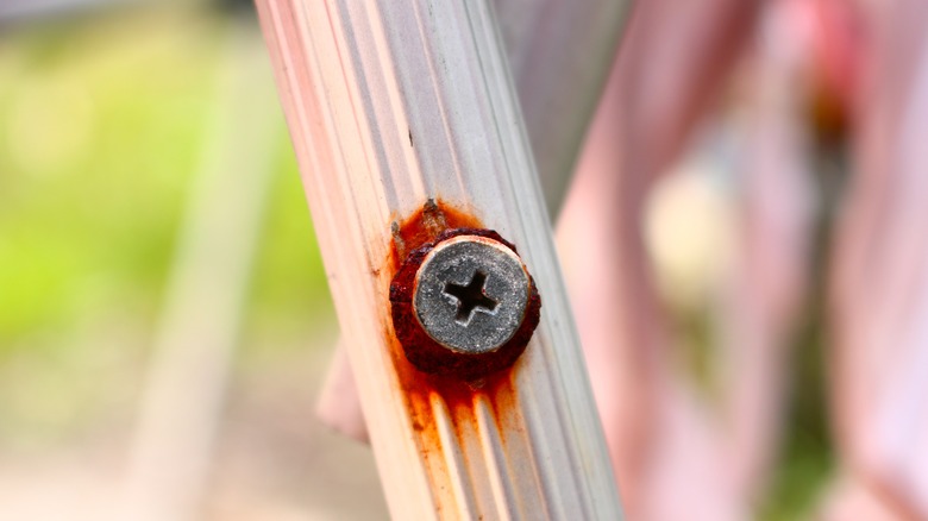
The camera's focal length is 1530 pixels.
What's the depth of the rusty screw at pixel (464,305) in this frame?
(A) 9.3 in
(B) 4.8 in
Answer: B
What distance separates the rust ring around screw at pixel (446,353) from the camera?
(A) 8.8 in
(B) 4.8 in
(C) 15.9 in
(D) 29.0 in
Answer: B
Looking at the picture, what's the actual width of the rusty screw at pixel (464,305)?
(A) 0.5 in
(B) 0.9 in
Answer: A
